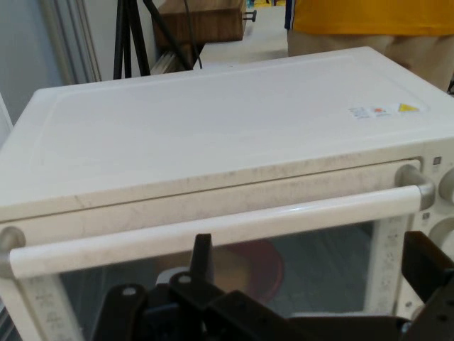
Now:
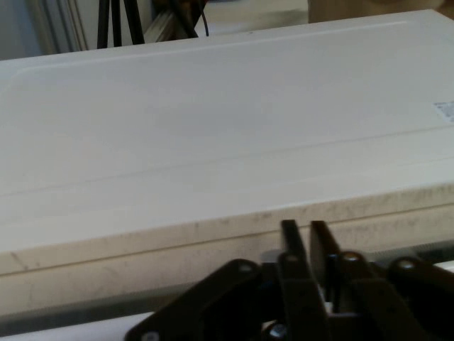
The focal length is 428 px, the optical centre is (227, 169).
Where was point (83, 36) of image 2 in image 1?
[98, 73]
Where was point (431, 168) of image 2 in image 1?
[337, 146]
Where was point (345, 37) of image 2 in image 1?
[302, 67]
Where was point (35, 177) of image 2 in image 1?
[83, 158]
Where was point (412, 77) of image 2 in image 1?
[341, 94]
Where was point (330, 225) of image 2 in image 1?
[273, 181]
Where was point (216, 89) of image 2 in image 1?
[204, 104]
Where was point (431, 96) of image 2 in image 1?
[350, 105]
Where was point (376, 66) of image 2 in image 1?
[318, 87]
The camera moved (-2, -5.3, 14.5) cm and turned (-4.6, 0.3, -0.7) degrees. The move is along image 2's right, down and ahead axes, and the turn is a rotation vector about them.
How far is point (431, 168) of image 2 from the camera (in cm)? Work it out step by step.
In image 1: (337, 146)
Lens distortion: small
Without the rotation = (337, 146) rotated by (4.6, -0.3, 0.7) degrees = (336, 113)
Parallax in x = 336 − 431 = -95 px
Pixels from centre = 336 − 227 = 109 px
Depth = (focal length × move right − pixels from centre × move ahead) ÷ parallax = (428 × (-2) − 109 × 14.5) ÷ (-95) = (-856 − 1580.5) ÷ (-95) = -2436.5 ÷ (-95) = 25.6 cm
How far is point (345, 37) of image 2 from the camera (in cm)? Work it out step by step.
In image 1: (302, 67)
Lens distortion: small
Without the rotation = (302, 67) rotated by (4.6, -0.3, 0.7) degrees = (303, 31)
Parallax in x = 303 − 345 = -42 px
Pixels from centre = 303 − 227 = 76 px
Depth = (focal length × move right − pixels from centre × move ahead) ÷ parallax = (428 × (-2) − 76 × 14.5) ÷ (-42) = (-856 − 1102) ÷ (-42) = -1958 ÷ (-42) = 46.6 cm
